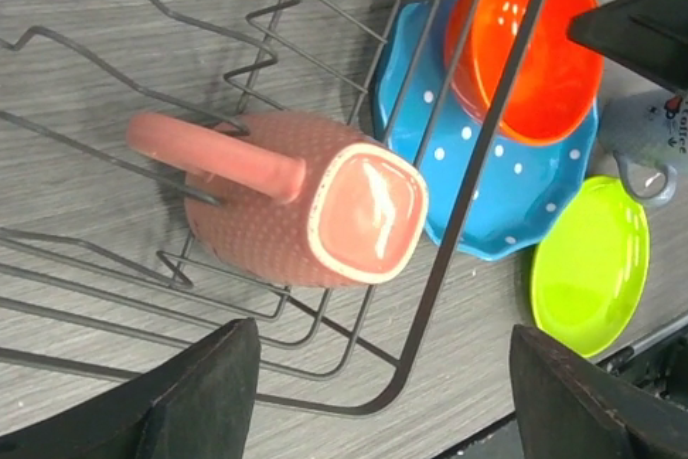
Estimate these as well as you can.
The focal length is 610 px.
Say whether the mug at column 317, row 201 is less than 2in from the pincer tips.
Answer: No.
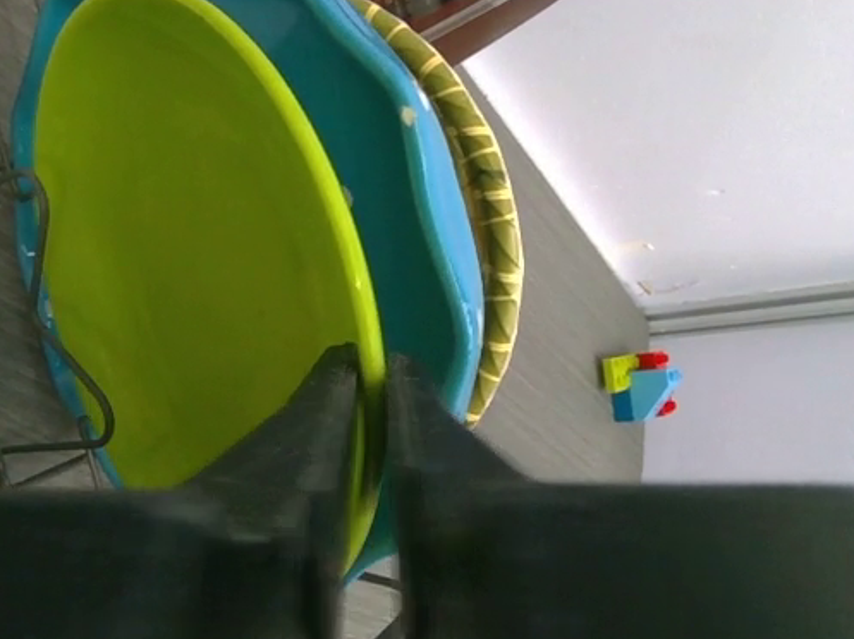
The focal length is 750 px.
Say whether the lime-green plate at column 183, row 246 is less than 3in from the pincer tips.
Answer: Yes.
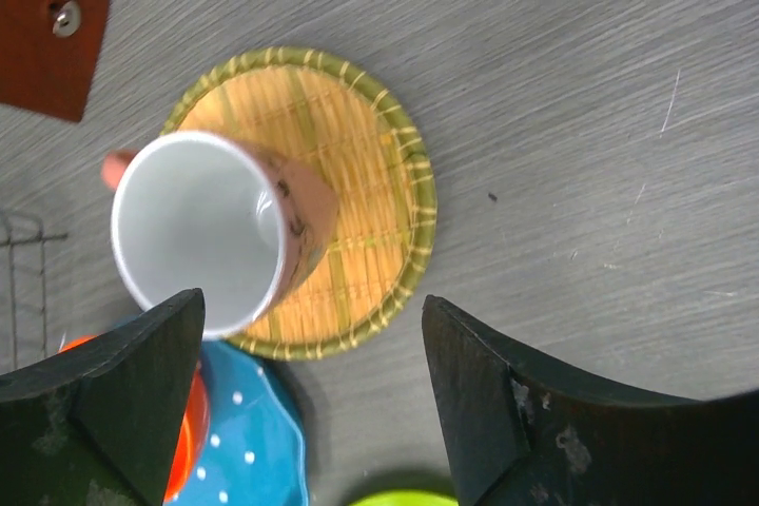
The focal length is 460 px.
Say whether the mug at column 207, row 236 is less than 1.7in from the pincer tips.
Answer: No.
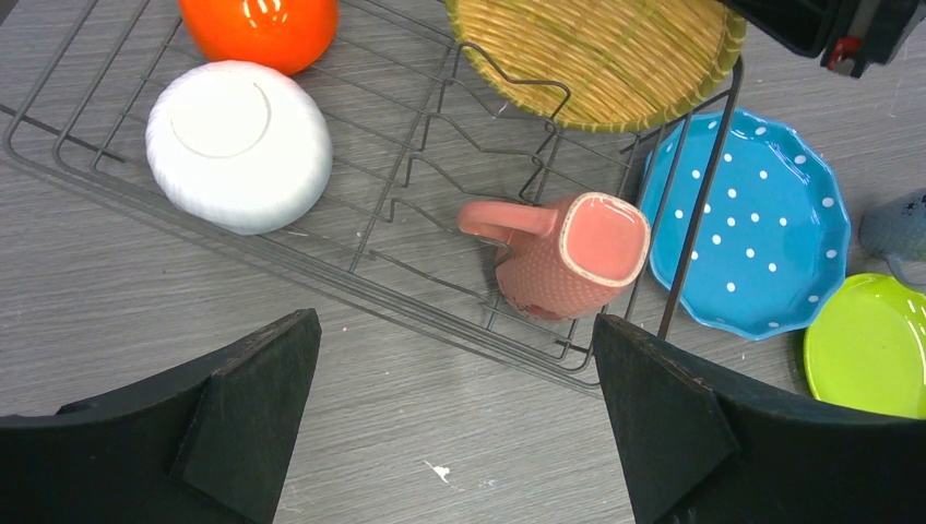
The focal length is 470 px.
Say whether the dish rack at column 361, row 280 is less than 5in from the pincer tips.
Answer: No.
